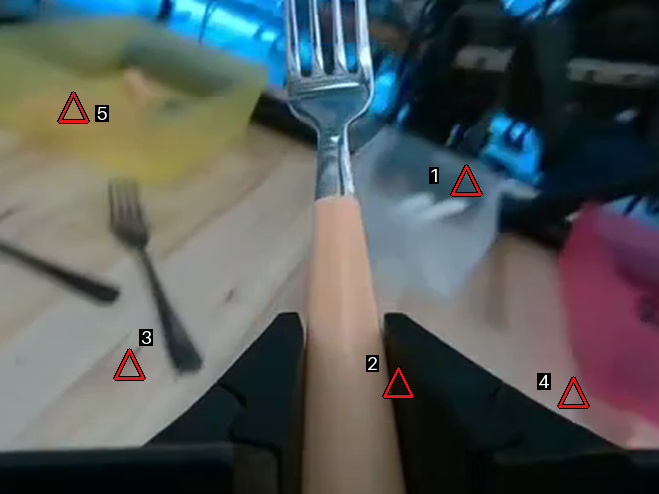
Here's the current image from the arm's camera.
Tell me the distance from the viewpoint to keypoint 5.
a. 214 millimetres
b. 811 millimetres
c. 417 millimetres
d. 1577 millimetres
c. 417 millimetres
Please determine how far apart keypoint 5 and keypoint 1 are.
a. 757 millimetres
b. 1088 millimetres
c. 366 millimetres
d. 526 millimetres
c. 366 millimetres
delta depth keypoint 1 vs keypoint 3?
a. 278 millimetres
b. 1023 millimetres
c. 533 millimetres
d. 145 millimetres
a. 278 millimetres
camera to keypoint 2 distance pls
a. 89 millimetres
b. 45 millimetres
a. 89 millimetres
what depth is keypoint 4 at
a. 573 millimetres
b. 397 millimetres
b. 397 millimetres
